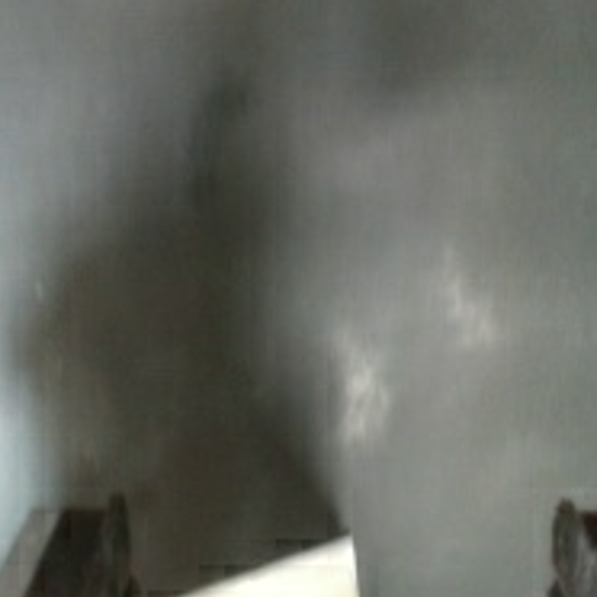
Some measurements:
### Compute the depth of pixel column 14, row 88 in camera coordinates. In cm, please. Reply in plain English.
Close to 10.4cm.

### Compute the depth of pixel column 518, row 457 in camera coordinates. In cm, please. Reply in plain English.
Close to 14.3cm.

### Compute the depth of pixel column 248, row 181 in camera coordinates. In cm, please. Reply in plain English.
Close to 11.4cm.

